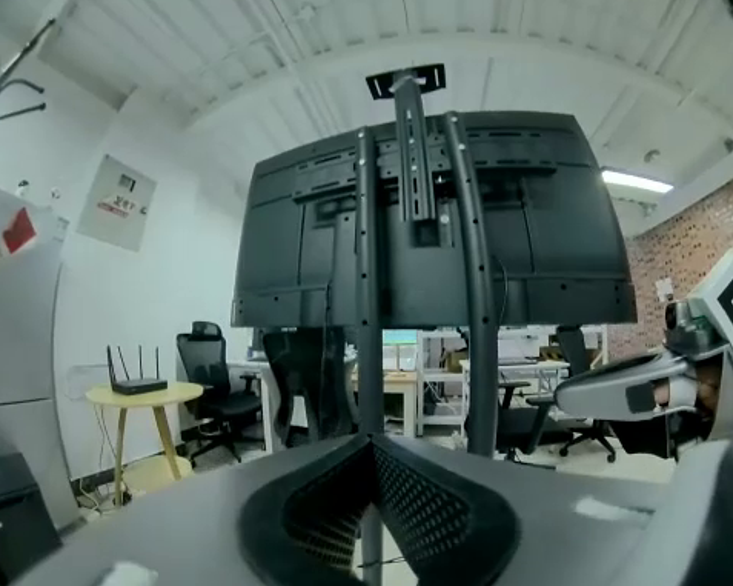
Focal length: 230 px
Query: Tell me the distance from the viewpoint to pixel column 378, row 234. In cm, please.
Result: 47.5
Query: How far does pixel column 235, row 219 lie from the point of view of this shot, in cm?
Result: 241.9
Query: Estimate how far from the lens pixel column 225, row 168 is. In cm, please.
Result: 220.1
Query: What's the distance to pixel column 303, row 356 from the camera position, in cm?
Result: 113.2
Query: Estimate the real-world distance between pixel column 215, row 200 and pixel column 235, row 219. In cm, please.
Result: 36.1
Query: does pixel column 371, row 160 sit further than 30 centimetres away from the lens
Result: yes
